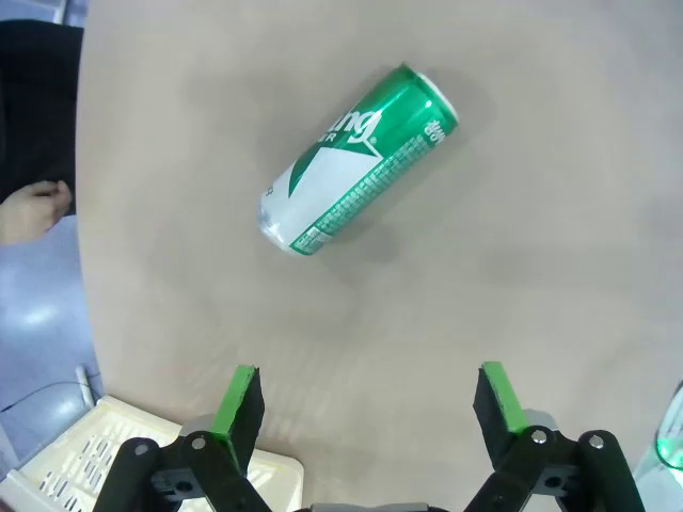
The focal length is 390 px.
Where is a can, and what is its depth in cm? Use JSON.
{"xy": [403, 116], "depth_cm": 20.2}
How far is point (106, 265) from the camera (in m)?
0.328
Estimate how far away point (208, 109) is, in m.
0.268
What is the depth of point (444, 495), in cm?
32.0
